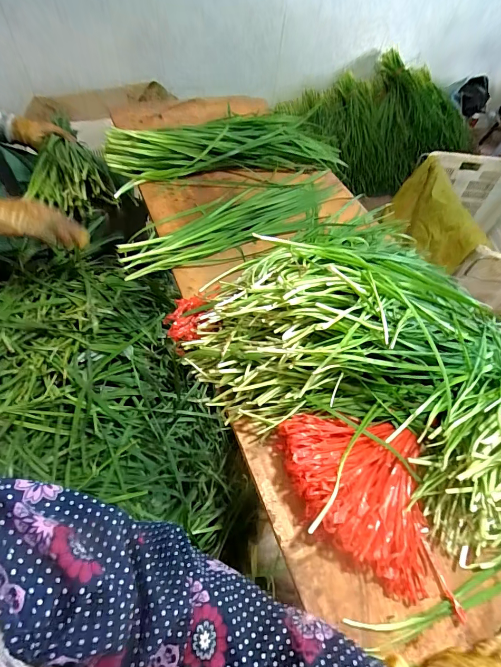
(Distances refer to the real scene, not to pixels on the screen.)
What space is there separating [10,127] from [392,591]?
1.150 metres

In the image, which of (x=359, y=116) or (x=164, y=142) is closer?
(x=164, y=142)

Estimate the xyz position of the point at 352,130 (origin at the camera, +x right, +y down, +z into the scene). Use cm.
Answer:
(59.0, -117.5, 193.2)

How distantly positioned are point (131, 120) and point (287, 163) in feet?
1.336

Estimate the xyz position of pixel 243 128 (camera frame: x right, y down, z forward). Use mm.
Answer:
(-17, -482, 785)

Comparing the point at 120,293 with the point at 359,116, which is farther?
the point at 359,116

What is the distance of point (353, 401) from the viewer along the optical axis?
1.504ft

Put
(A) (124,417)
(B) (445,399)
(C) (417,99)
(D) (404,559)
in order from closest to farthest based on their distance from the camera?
(D) (404,559) → (B) (445,399) → (A) (124,417) → (C) (417,99)

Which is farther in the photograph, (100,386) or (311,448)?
(100,386)

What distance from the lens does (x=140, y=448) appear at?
662 mm

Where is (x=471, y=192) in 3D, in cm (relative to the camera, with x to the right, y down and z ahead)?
(112.2, -72.0, 169.9)

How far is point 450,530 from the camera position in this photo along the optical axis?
391mm

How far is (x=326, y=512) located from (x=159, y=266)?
1.475 feet

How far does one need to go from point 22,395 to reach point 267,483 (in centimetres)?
46.4

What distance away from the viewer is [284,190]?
756 millimetres

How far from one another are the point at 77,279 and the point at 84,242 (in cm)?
12.4

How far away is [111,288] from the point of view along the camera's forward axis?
2.454 ft

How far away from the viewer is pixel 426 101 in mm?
2008

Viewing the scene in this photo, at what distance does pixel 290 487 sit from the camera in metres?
0.418

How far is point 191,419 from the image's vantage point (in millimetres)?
772

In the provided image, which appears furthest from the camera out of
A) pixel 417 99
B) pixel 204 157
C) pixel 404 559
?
pixel 417 99

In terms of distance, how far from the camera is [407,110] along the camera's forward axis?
1991mm

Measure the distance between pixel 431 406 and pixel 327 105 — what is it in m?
2.185
